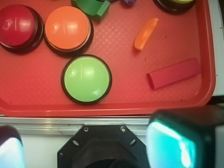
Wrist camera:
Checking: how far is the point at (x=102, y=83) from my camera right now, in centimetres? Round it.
It's 26 cm away.
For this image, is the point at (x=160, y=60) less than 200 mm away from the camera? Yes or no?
no
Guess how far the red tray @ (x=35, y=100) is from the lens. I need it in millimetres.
Close to 276 mm.
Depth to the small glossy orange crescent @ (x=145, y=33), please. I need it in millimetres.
It's roughly 285 mm from the lens.
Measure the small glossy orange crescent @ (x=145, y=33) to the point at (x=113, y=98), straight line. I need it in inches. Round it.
Looks like 5 in.
